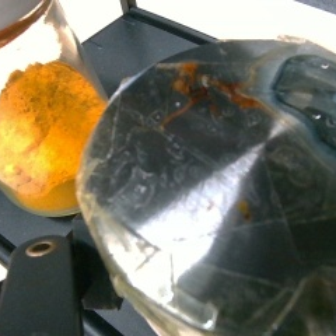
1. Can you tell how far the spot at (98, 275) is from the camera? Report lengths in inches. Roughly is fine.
around 3 in
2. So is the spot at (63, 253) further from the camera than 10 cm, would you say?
nope
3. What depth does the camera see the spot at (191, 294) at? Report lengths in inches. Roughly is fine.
around 2 in
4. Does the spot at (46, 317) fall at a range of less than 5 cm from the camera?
nope
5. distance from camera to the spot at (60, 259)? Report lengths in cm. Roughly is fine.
around 8 cm
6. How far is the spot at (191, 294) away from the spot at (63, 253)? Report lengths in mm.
around 36 mm
